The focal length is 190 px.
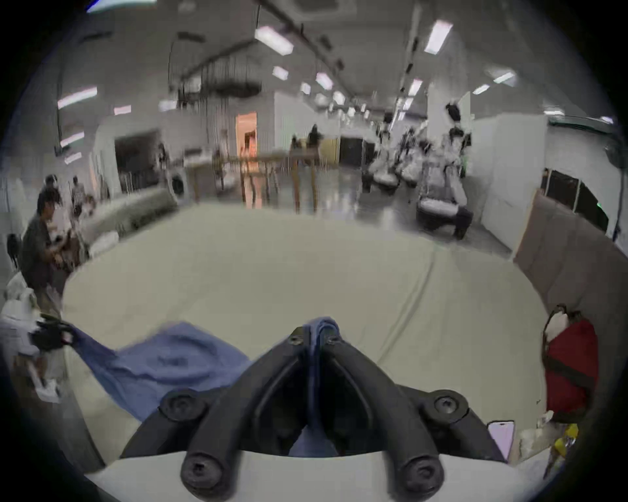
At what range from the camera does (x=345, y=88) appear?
563.8 cm

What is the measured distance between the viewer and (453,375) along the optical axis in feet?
0.77

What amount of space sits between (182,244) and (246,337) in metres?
0.58

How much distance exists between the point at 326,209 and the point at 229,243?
6.796 ft

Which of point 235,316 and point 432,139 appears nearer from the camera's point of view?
point 235,316

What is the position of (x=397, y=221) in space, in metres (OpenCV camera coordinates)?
(1.078, -0.389, 2.218)

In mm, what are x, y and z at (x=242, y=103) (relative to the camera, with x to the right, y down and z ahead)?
(-2871, -5888, 5499)

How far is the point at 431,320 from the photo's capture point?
358mm

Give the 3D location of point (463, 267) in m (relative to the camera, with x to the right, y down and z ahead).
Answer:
(0.545, 0.059, 0.533)

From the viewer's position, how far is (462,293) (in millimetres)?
423

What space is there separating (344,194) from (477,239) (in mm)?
2370

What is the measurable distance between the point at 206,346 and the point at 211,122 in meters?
8.62

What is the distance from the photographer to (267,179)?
2908 millimetres

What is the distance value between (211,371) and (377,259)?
0.55m

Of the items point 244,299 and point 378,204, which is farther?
point 378,204

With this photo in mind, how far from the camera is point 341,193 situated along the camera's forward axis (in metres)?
3.45

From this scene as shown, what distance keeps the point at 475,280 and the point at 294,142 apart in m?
6.69

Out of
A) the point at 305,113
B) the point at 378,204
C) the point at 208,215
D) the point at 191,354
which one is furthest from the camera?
the point at 305,113

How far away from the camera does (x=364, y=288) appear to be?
467mm

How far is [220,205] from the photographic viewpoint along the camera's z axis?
3.754ft

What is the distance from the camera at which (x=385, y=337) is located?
334mm

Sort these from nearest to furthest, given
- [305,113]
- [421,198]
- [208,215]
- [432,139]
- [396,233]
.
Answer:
[396,233] < [208,215] < [432,139] < [421,198] < [305,113]

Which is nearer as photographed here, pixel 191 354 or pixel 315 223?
pixel 191 354
